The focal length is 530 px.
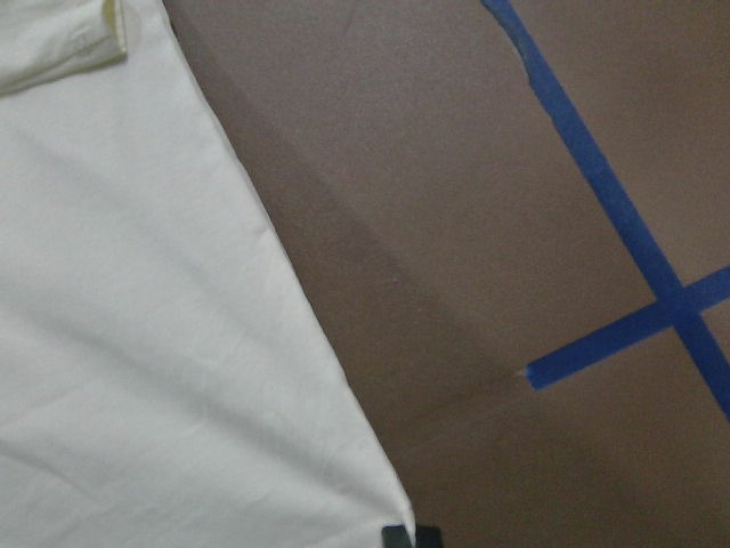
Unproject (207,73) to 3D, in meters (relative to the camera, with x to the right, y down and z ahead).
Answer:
(-0.070, -0.088, 0.233)

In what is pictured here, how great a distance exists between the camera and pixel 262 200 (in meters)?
0.22

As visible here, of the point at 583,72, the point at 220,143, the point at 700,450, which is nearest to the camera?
the point at 700,450

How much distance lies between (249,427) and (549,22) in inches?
7.75

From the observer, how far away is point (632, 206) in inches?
7.72

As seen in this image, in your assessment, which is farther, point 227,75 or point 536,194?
point 227,75

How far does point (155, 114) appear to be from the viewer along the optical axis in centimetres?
23.1

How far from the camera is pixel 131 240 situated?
8.83 inches

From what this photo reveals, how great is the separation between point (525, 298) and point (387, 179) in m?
0.07

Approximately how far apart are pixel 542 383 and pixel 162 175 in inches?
6.93

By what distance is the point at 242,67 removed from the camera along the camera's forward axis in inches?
9.08

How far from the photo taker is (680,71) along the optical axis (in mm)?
199

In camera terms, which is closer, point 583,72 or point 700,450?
point 700,450

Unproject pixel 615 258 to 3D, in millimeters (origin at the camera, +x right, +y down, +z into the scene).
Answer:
(92, -5, 195)

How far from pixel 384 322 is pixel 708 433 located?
12.0 centimetres

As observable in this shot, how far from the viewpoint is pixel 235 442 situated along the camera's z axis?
200mm

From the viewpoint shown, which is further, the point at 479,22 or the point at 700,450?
the point at 479,22

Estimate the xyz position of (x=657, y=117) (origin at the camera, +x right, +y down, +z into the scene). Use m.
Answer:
(0.109, -0.058, 0.198)

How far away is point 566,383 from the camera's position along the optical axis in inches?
7.56

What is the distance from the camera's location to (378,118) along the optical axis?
21.7 centimetres

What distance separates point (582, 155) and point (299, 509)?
0.551ft

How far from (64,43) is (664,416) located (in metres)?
0.30

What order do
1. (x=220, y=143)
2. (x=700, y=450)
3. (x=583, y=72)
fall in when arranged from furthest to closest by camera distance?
(x=220, y=143), (x=583, y=72), (x=700, y=450)
